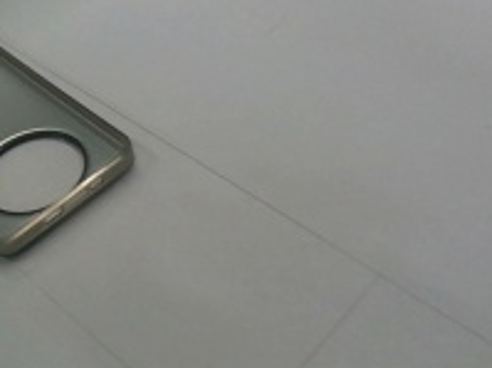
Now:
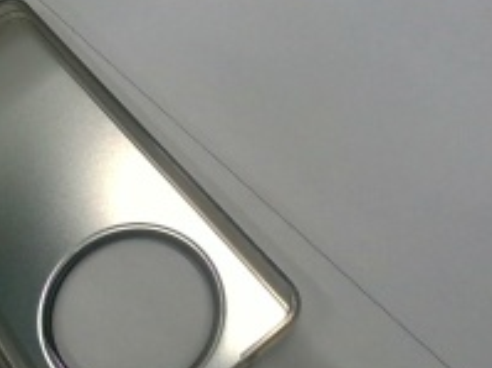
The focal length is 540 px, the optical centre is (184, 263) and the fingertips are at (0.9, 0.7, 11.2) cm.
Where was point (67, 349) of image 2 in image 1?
out of view
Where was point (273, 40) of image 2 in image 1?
[125, 34]
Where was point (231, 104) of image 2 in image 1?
[97, 66]
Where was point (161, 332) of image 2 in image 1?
[51, 179]
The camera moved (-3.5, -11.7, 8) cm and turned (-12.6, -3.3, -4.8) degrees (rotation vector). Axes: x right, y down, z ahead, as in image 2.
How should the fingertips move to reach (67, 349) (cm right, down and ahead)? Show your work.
Match in image 1: out of view, so can't triangulate
Estimated depth ≈ 16.1 cm
Right of the camera = (x − centre x) × depth / focal length = (67 − 184) × 16.1 / 540 = -3.5 cm
Down from the camera = (y − centre y) × depth / focal length = (349 − 263) × 16.1 / 540 = 2.6 cm
Offset = (right, down, depth) − fingertips = (-3.5, 2.6, 16.1) − (0.9, 0.7, 11.2) = (-4.4, 1.9, 4.9) cm
Between the fingers? no
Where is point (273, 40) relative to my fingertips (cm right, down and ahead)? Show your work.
Match in image 1: (125, 34)
Lens distortion: small
With the camera's turn undone = (125, 34) rotated by (12.6, 3.3, 4.8) degrees = (178, -125)
Disparity in y = -125 − 40 = -165 px
Pixels from centre = -125 − 263 = -388 px
Depth = (focal length × move down − pixels from centre × move ahead) / disparity = (540 × (-11.7) − (-388) × 8) / (-165) = (-6318 − (-3104)) / (-165) = -3214 / (-165) = 19.5 cm
Right of the camera = (x − centre x) × depth / focal length = (273 − 184) × 19.5 / 540 = 3.2 cm
Down from the camera = (y − centre y) × depth / focal length = (40 − 263) × 19.5 / 540 = -8.1 cm
Offset = (right, down, depth) − fingertips = (3.2, -8.1, 19.5) − (0.9, 0.7, 11.2) = (2.3, -8.8, 8.3) cm
Between the fingers? no
